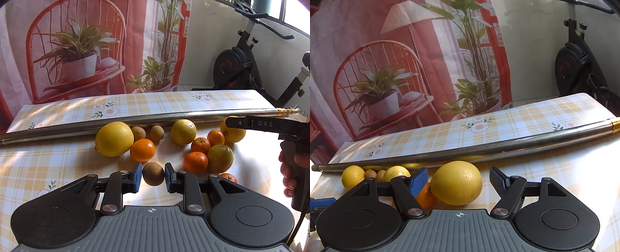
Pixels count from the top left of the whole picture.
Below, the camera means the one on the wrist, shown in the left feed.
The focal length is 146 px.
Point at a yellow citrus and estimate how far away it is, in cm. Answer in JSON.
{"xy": [183, 131], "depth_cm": 24.5}
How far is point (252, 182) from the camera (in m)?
0.208
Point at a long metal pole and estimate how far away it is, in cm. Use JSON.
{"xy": [135, 121], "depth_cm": 26.3}
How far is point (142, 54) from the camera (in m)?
0.651
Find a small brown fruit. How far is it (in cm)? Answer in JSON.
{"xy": [153, 173], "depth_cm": 13.6}
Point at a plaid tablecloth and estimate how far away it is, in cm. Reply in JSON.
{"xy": [48, 166], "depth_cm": 20.4}
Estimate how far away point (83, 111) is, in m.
0.318
